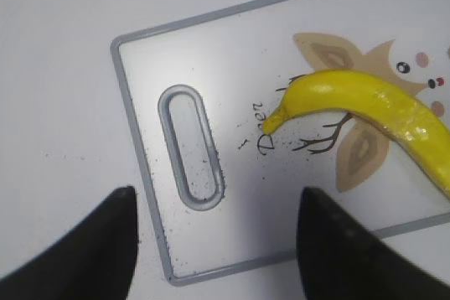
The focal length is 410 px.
Q: I need to line up with the board located at 149,188. How far sideways?
A: Left: 0.056 meters
Q: Measured only along the gripper's pointing direction, how far away from the fingertips is the board located at 149,188?
A: 0.212 meters
